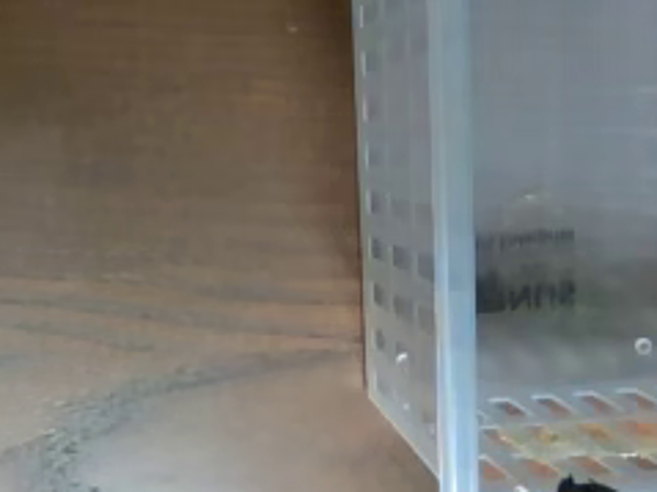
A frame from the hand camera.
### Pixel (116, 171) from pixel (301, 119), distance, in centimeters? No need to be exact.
Around 6 centimeters, point to point.

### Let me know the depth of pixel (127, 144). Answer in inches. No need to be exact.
10 inches or so.

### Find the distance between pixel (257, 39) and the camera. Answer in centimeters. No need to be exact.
It's roughly 27 centimeters from the lens.

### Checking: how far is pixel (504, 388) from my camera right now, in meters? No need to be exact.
Maybe 0.31 meters.

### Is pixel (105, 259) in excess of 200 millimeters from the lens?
yes

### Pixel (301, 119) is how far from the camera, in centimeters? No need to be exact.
The camera is 28 centimeters from pixel (301, 119).

